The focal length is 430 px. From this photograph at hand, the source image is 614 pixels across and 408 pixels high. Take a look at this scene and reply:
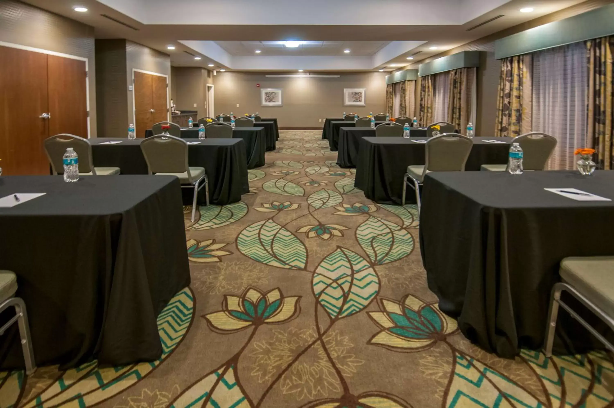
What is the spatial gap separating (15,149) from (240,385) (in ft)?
19.5

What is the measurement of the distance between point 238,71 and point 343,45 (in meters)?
6.91

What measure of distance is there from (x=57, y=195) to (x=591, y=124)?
6.27 meters

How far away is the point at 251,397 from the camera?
172cm

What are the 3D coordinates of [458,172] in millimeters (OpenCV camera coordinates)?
(993, -205, 2818)

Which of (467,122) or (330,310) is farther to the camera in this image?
(467,122)

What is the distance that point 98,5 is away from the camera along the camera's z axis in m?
6.26

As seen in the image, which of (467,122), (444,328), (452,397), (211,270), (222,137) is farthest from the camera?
(467,122)

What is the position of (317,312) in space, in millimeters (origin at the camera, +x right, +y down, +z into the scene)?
(59, 614, 2432)

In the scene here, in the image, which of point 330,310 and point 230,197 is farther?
point 230,197

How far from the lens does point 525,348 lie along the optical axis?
6.75ft

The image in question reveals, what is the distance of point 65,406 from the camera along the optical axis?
65.6 inches

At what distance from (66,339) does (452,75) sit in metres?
10.0

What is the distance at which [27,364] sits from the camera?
1838 millimetres

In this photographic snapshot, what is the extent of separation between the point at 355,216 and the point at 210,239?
1548mm

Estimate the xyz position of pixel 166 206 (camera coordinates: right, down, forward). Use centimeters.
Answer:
(-78, 1, 238)

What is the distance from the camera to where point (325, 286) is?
2764 mm

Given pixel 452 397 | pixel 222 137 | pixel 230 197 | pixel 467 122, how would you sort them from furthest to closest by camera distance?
pixel 467 122
pixel 222 137
pixel 230 197
pixel 452 397

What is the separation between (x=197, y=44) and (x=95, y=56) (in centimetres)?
274

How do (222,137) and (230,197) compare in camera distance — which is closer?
(230,197)

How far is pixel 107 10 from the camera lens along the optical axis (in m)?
6.55

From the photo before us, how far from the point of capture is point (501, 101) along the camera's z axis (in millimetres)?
7977

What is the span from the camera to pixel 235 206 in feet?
16.1
